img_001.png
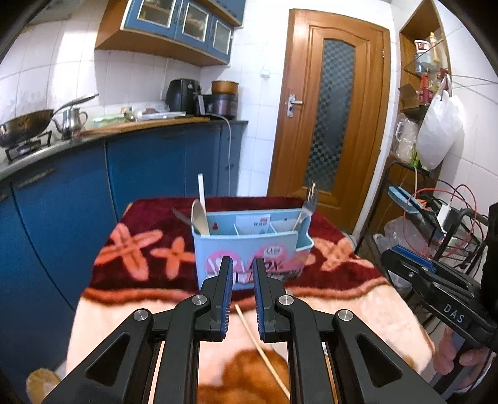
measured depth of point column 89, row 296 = 21.5cm
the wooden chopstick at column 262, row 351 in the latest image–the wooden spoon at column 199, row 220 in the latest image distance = 19.7cm
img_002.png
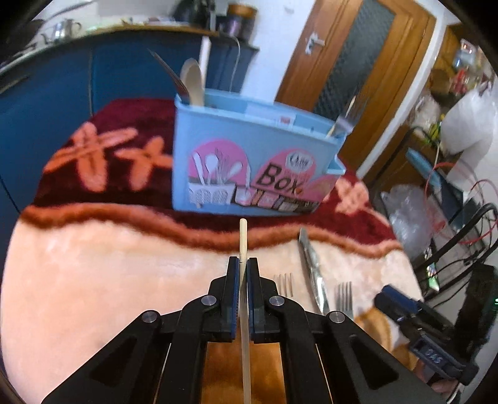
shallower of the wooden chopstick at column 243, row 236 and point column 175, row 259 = the wooden chopstick at column 243, row 236
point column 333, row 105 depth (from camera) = 112.2cm
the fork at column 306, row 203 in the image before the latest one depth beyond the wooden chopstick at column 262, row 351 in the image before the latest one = 11.9cm
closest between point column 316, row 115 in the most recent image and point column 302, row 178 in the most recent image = point column 302, row 178 in the most recent image
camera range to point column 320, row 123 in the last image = 20.6cm
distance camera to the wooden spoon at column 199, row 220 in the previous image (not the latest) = 26.2cm
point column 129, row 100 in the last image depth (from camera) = 32.5cm
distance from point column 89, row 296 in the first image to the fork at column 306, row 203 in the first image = 40.3cm
